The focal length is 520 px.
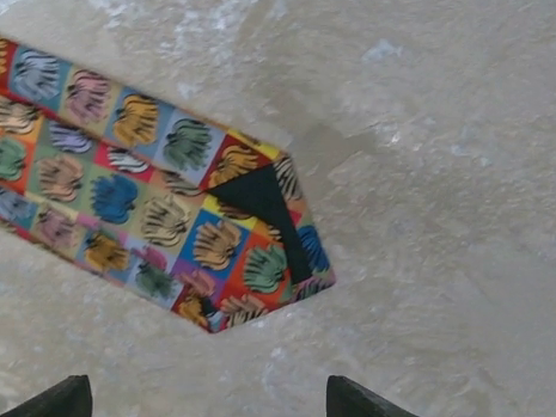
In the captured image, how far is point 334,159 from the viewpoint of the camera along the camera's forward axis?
0.656ft

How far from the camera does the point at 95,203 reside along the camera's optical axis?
197mm

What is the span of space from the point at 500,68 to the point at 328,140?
6.2cm

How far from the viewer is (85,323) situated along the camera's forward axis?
0.22 m

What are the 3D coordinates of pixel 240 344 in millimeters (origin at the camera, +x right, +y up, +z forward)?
(-16, -59, 220)

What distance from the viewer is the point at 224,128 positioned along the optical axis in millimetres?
197

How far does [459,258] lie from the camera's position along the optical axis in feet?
0.68

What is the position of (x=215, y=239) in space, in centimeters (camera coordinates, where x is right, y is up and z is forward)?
(-2.4, -1.2, 19.9)

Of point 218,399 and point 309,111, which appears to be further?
point 218,399

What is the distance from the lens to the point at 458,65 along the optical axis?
0.19m

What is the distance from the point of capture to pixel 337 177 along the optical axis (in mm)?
202

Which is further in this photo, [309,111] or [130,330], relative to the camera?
[130,330]

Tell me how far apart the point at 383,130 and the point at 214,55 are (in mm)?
67

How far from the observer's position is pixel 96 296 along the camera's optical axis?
0.711 feet

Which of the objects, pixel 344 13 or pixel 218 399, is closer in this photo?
pixel 344 13

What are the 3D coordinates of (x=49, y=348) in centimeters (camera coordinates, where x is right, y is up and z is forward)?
(-10.5, -6.4, 22.3)

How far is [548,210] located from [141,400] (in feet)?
0.61

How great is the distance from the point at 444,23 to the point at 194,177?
0.335 ft

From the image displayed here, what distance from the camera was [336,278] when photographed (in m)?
0.21

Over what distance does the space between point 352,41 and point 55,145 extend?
0.12 metres

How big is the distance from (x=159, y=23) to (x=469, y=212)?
13.4cm
